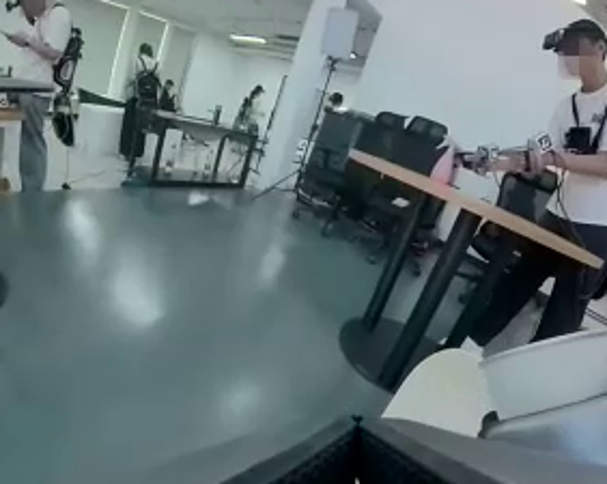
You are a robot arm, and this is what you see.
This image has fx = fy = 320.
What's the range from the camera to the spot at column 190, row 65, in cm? 606 cm
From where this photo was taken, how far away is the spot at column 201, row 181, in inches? 110 in
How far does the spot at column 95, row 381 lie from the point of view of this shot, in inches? 32 in
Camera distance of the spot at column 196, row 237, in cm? 185 cm
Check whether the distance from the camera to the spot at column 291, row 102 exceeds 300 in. Nope
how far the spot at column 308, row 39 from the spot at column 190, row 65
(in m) 4.23 m
